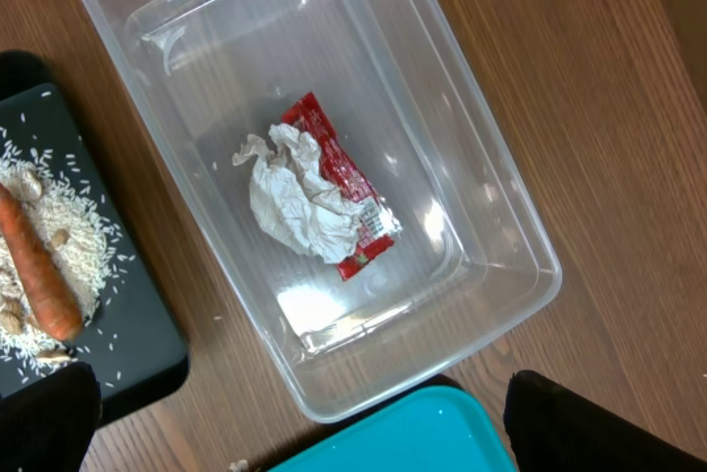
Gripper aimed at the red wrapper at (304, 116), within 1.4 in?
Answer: Yes
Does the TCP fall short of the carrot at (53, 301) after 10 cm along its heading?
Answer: Yes
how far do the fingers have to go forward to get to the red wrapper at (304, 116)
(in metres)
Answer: 0.239 m
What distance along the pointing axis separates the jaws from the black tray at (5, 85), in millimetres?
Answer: 267 mm
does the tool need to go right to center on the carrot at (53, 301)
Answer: No
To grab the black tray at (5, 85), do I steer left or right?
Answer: Left
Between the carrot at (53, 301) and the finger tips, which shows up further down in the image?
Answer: The finger tips
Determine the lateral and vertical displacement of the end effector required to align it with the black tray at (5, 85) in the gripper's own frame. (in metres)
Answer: 0.226 m to the left, 0.034 m up
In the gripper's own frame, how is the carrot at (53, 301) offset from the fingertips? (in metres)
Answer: 0.186 m to the left, 0.110 m down, 0.190 m forward
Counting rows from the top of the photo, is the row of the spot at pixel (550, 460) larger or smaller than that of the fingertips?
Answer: Larger
